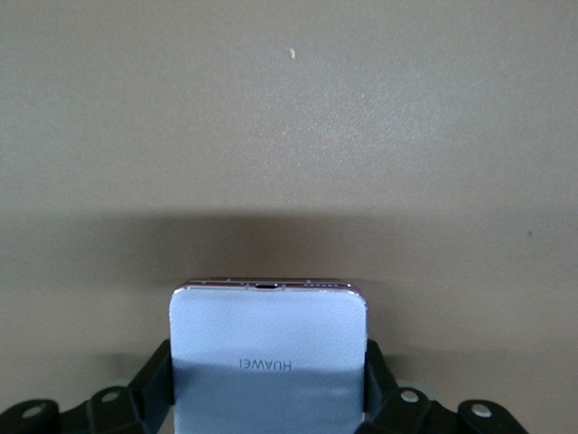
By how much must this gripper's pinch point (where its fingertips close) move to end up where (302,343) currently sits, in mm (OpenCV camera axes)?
(14, -18, -38)

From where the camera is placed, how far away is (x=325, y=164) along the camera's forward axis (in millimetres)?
139

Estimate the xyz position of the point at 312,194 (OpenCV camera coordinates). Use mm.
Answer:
(8, -10, 140)

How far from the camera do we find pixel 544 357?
0.479 feet

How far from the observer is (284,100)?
0.136m

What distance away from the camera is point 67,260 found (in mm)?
143

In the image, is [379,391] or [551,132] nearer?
[379,391]

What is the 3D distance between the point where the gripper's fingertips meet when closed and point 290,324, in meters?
0.047

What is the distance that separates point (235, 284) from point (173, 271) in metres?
0.030

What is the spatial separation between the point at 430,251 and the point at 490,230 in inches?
1.02

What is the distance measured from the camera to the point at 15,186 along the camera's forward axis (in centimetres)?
14.0

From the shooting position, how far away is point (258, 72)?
0.443ft

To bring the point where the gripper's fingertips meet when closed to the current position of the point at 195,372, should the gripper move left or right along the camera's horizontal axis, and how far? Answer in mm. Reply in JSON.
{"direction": "left", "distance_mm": 25}

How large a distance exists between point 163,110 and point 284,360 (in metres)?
0.106

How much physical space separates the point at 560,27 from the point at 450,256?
9.6 cm

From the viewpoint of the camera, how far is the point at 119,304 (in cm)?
14.5

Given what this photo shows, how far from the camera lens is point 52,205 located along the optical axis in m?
0.141

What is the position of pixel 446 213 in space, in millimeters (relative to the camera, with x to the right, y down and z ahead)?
(62, -3, 141)

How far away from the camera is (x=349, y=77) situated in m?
0.135

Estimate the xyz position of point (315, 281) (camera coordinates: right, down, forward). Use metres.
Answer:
(0.009, 0.024, 0.138)

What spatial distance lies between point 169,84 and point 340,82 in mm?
67

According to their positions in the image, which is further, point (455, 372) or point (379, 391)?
point (455, 372)

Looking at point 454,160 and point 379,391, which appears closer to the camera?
point 379,391
